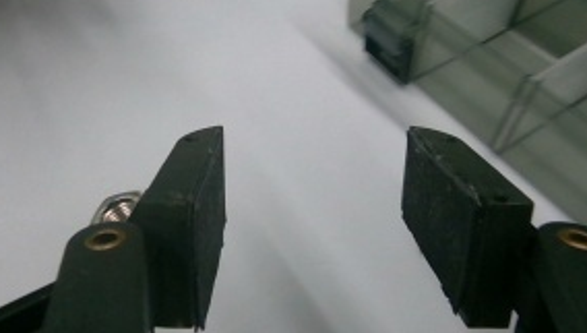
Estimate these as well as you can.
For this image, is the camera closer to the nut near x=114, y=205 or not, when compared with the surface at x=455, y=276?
no
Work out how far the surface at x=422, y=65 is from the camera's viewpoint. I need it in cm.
18.5 centimeters
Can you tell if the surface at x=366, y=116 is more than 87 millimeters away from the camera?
yes
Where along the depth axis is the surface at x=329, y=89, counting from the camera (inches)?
7.9 inches
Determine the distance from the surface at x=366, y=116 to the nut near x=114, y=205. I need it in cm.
10.6 centimeters
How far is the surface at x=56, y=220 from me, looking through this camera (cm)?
16.8 centimeters
